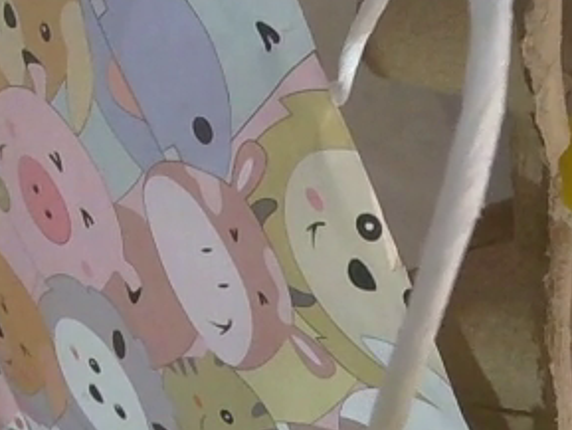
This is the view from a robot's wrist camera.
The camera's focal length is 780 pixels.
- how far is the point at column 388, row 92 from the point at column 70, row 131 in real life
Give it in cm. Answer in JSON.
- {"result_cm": 9}
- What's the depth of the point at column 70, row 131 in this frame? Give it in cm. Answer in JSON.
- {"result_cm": 20}
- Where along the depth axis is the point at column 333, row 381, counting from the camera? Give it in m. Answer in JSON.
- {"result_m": 0.16}
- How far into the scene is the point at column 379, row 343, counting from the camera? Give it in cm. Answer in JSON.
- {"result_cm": 15}
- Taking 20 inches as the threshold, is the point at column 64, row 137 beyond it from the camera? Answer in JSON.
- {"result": false}
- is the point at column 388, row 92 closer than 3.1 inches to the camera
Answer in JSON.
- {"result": false}
